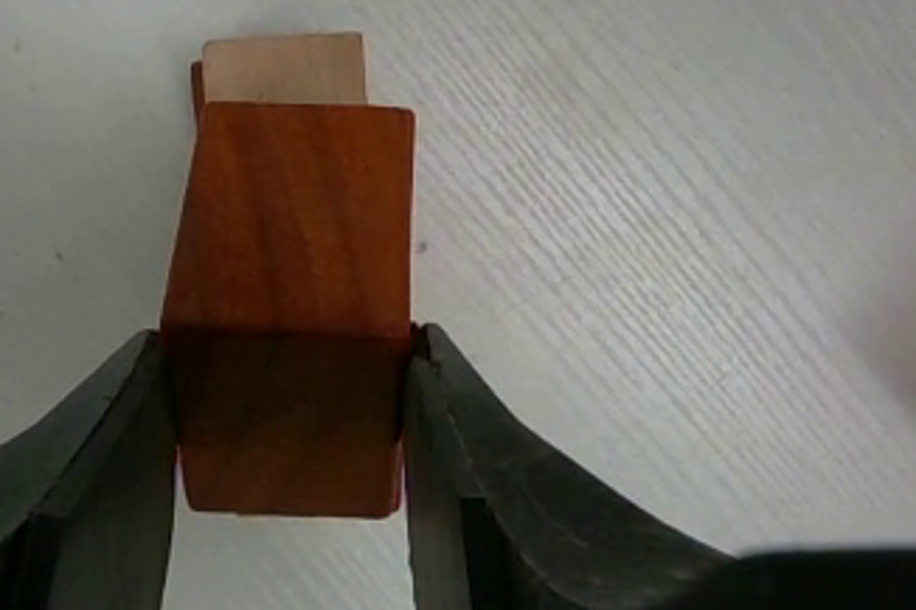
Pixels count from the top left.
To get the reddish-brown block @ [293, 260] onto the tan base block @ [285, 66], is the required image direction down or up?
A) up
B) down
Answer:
A) up
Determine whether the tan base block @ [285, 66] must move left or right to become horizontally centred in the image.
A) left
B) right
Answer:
B) right
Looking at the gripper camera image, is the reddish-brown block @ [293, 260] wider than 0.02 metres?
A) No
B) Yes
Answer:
B) Yes
